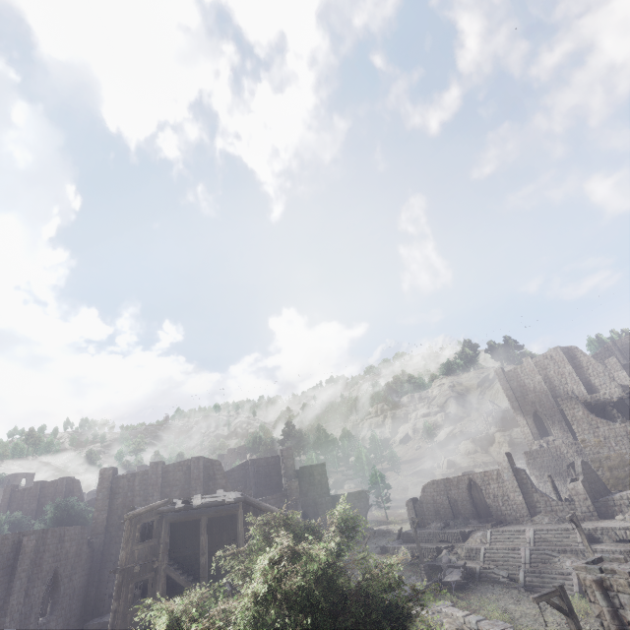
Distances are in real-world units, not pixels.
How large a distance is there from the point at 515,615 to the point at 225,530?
19.8 m

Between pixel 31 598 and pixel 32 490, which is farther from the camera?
pixel 32 490

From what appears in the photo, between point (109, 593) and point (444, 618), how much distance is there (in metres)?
29.2

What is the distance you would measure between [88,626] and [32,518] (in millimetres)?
35027

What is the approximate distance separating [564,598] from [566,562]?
55.5 feet

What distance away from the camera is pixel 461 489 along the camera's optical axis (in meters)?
37.0

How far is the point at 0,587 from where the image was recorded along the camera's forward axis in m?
20.4

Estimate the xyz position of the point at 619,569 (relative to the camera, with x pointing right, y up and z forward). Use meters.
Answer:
(11.85, -9.90, 12.25)

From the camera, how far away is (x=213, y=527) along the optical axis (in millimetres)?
21891

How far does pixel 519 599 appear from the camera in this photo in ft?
73.0

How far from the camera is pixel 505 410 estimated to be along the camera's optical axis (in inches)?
2958

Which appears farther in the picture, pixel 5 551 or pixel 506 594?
pixel 506 594

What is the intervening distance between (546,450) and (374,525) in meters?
28.1

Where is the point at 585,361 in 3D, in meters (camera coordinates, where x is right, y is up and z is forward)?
(38.95, -6.74, 45.41)

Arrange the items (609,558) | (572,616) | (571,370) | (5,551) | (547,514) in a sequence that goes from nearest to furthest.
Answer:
(572,616), (609,558), (5,551), (547,514), (571,370)

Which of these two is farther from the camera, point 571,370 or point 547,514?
point 571,370

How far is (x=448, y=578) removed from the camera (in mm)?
25859

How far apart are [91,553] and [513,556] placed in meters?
37.8

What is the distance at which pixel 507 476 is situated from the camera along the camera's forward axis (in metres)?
33.2

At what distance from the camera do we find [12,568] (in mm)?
21312

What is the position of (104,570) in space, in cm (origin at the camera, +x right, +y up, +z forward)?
(-1976, -2401, 2961)

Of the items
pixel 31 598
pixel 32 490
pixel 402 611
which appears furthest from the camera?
pixel 32 490

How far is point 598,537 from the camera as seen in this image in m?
24.5
